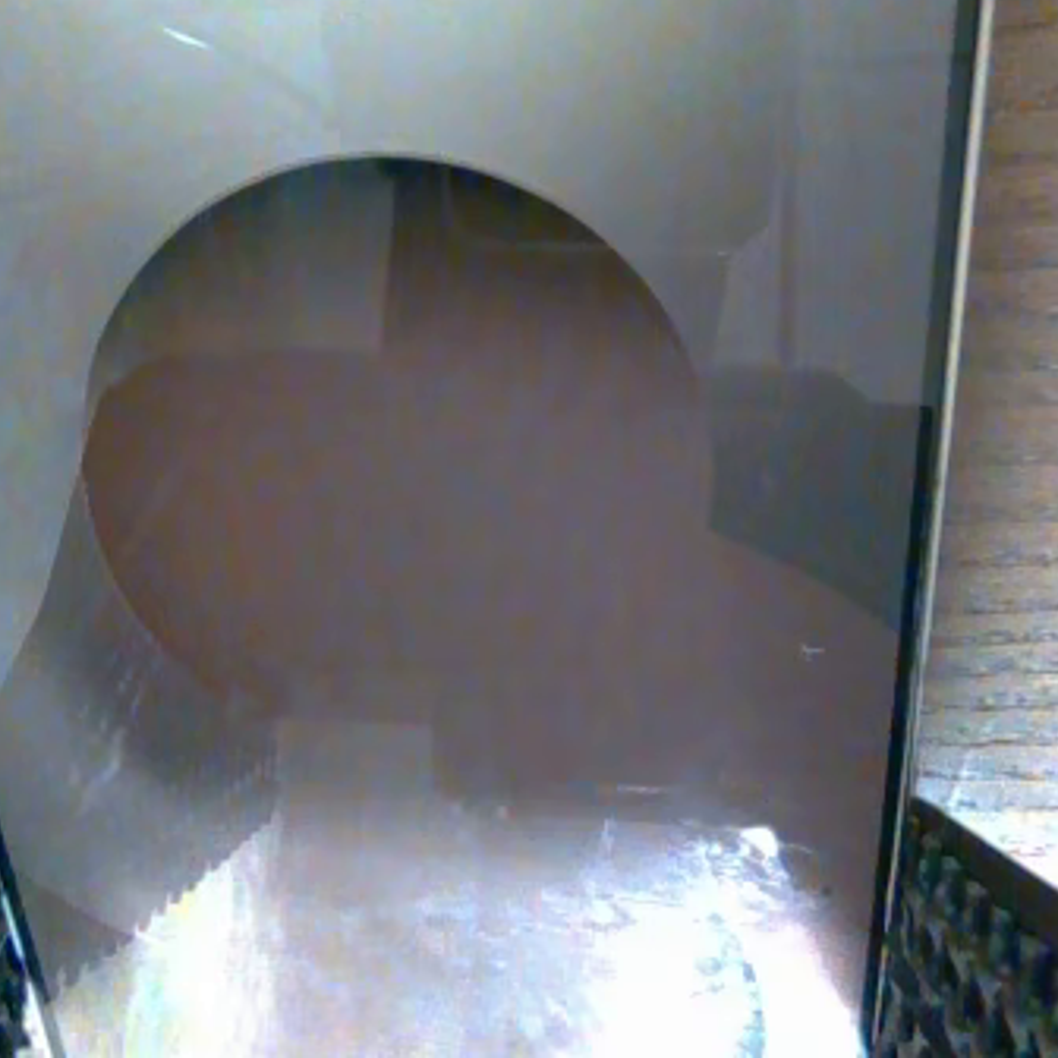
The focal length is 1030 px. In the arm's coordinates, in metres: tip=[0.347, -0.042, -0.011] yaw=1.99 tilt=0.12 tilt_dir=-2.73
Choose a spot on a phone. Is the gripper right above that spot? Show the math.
Phone: pixel (407, 398)
Going straight down, the gripper lands at: (463, 853)
Error right in the picture ≈ -0.005 m
Error up in the picture ≈ 0.044 m
Picture right, in the arm's axes = (cos(yaw), sin(yaw)) = (cos(1.99), sin(1.99)) = (-0.407, 0.913)
Picture up, in the arm's axes = (-sin(yaw), cos(yaw)) = (-0.913, -0.407)
Move = error right × picture right + error up × picture up = -0.005 × (-0.407, 0.913) + 0.044 × (-0.913, -0.407) = (-0.038, -0.022) m
Target = tip + move = (0.347, -0.042) + (-0.038, -0.022) = (0.309, -0.064) m
Length of the move = √((-0.038)² + (-0.022)²) = 0.044 m
Lined up (within 0.02 m)? 0.044 ≥ 0.02, so no
